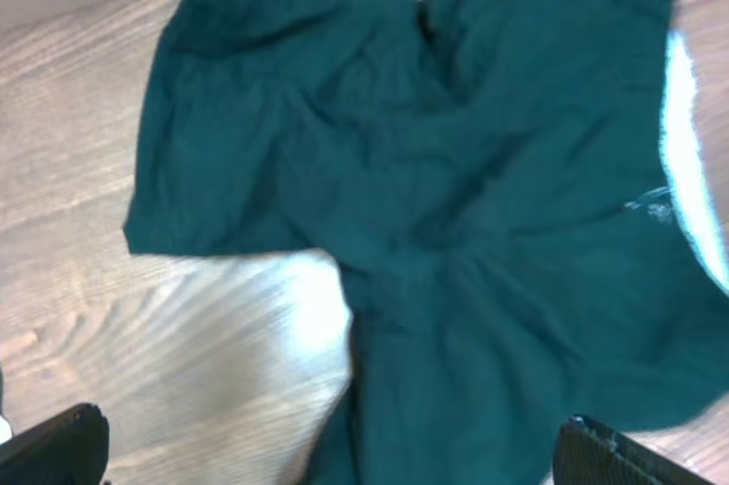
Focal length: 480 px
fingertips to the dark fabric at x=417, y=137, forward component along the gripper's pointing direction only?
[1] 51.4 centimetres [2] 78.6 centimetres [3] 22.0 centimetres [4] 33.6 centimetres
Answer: 4
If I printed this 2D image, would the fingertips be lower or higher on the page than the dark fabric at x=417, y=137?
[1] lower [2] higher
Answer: 1
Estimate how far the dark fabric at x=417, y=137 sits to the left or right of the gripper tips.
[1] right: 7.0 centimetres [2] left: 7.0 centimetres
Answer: 1
